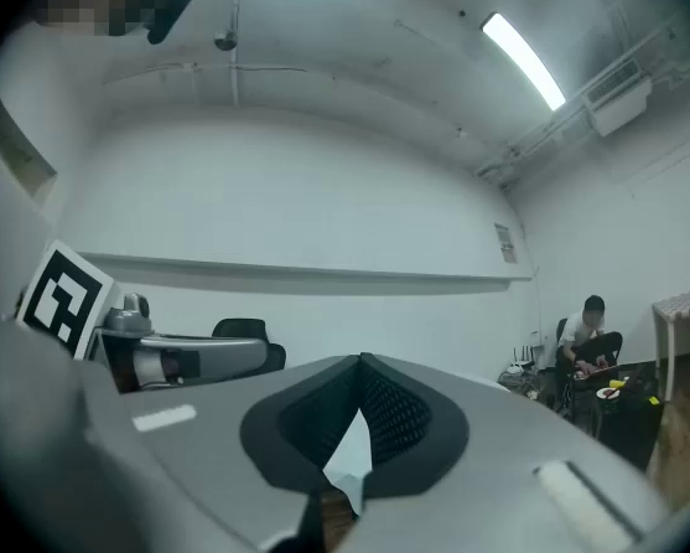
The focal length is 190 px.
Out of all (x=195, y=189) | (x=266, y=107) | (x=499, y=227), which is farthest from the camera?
(x=499, y=227)

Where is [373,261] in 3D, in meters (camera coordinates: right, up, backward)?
(0.207, 0.113, -1.347)

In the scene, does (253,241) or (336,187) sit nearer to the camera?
(253,241)

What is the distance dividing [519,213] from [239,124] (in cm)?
391.7

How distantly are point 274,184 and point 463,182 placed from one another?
7.356 feet

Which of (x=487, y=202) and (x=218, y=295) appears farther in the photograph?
(x=487, y=202)

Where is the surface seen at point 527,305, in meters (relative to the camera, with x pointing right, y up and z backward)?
(2.522, -0.444, -1.920)

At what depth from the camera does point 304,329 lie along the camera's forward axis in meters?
1.252

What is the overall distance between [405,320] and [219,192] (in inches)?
67.35

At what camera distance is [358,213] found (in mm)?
1404

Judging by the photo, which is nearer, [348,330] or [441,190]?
[348,330]

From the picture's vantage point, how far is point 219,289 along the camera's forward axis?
3.784 feet

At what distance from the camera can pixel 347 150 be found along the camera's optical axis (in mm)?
1528

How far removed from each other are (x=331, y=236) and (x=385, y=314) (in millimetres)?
733

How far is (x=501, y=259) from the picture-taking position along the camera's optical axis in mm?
1840

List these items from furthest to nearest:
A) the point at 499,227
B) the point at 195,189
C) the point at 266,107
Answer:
1. the point at 499,227
2. the point at 266,107
3. the point at 195,189

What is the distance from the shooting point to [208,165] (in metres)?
1.144

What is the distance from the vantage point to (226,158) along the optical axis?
1.193 metres

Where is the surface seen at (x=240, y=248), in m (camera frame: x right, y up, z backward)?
(-0.657, 0.170, -1.105)

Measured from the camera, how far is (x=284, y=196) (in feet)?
4.141

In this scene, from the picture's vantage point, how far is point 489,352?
164.0 cm

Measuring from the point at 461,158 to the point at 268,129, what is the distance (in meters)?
2.326

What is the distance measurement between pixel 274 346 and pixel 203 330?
49.7 cm
